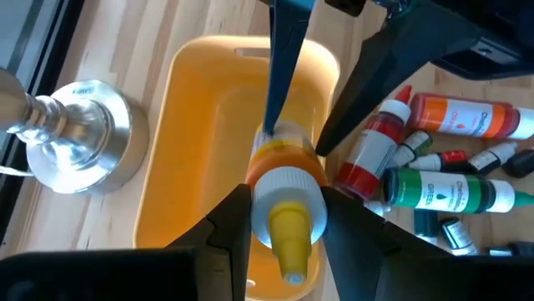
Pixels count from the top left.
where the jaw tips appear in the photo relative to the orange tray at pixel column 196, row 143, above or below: Below.
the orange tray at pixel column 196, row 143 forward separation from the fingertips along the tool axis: 18.1 cm.
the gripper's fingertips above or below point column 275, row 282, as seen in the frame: Above.
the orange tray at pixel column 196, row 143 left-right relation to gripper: Left.
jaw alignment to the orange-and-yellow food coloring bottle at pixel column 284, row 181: Left 0.4 cm, up 1.2 cm.
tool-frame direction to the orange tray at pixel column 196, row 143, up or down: Down.
